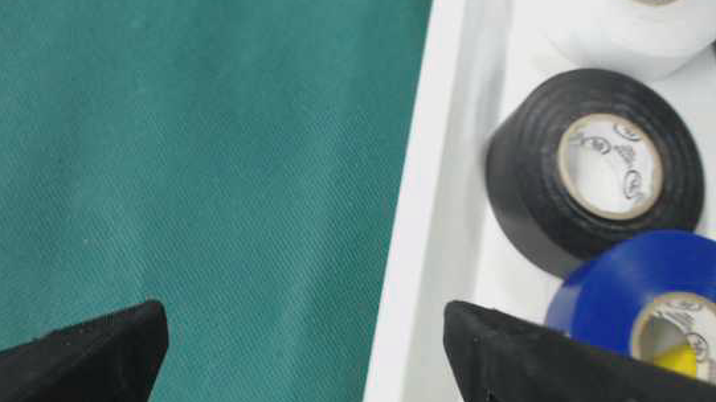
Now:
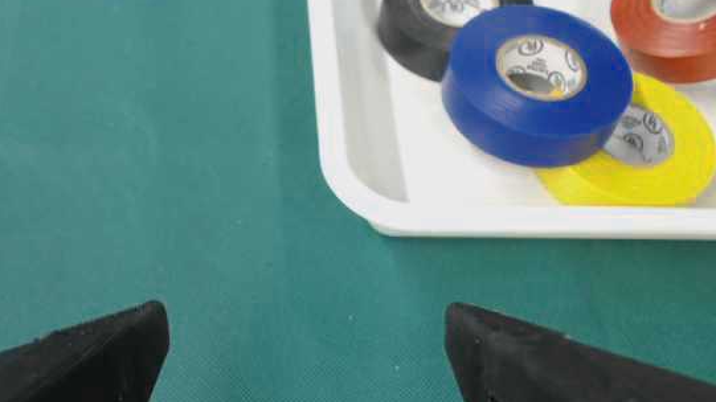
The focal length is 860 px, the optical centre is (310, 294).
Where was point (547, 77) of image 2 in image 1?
[685, 332]
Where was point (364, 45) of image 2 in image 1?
[463, 180]
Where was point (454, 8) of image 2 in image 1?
[597, 147]
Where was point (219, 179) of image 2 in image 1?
[215, 368]
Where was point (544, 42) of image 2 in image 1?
[704, 307]
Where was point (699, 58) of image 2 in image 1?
out of view
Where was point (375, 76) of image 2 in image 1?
[463, 237]
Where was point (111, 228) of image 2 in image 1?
out of view
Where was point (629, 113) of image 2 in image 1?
out of view
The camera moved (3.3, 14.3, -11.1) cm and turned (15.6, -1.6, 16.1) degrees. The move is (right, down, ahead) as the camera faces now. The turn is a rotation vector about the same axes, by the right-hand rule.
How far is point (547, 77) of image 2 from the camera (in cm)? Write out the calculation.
Same point in image 1: (685, 332)
Lens distortion: small
Corrected for the turn = (685, 332) rotated by (-15.6, 1.6, -16.1) degrees = (756, 457)
Disparity in y = 457 - 77 = 380 px
Pixels from centre = 457 - 294 = 163 px
Depth = (focal length * move down - pixels from centre * move ahead) / disparity = (860 * 14.3 - 163 * (-11.1)) / 380 = (12298 - (-1809.3)) / 380 = 14107.3 / 380 = 37.1 cm
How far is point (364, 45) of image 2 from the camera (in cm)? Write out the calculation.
Same point in image 1: (463, 180)
Lens distortion: small
Corrected for the turn = (463, 180) rotated by (-15.6, 1.6, -16.1) degrees = (482, 371)
Disparity in y = 371 - 45 = 326 px
Pixels from centre = 371 - 294 = 77 px
Depth = (focal length * move down - pixels from centre * move ahead) / disparity = (860 * 14.3 - 77 * (-11.1)) / 326 = (12298 - (-854.7)) / 326 = 13152.7 / 326 = 40.3 cm
